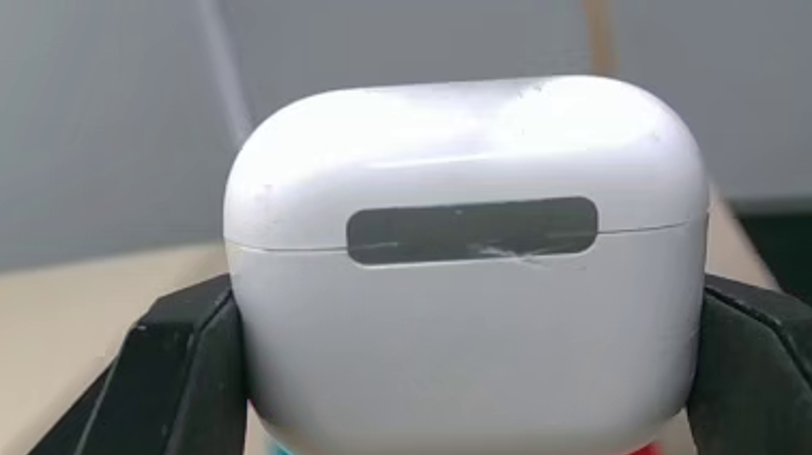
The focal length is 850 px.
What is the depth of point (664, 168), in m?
0.08
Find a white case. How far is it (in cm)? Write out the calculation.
Pixel: (469, 258)
Edges: (234, 291), (704, 261)
Span in the image = sqrt((704 - 234)**2 + (291 - 261)**2) = 471 px
Real span ~ 4.9 cm
Depth = focal length * real span / span in the image = 850 * 4.9 / 471 = 8.8 cm
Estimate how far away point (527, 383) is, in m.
0.09
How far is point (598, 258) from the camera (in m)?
0.08
